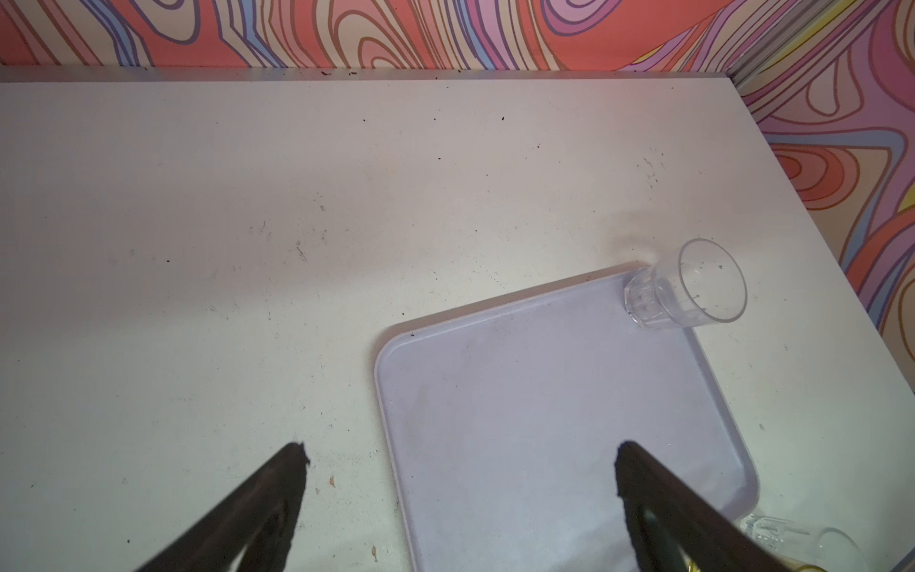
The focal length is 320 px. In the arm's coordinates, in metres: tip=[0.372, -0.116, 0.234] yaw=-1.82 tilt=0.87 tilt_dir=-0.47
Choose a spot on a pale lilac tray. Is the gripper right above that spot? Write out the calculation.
Pale lilac tray: at (520, 421)
Where the gripper would land: (398, 433)
Gap right in the picture ≈ 0.119 m
Gap up in the picture ≈ 0.008 m
Picture right, in the arm's axes = (cos(yaw), sin(yaw)) = (cos(-1.82), sin(-1.82)) = (-0.247, -0.969)
Picture up, in the arm's axes = (-sin(yaw), cos(yaw)) = (0.969, -0.247)
Move = gap right · picture right + gap up · picture up = 0.119 · (-0.247, -0.969) + 0.008 · (0.969, -0.247) = (-0.022, -0.117) m
New position = tip + move = (0.372, -0.116) + (-0.022, -0.117) = (0.350, -0.233) m
Length of the move = √((-0.022)² + (-0.117)²) = 0.119 m
Lined up (within 0.02 m)? 0.119 ≥ 0.02, so no
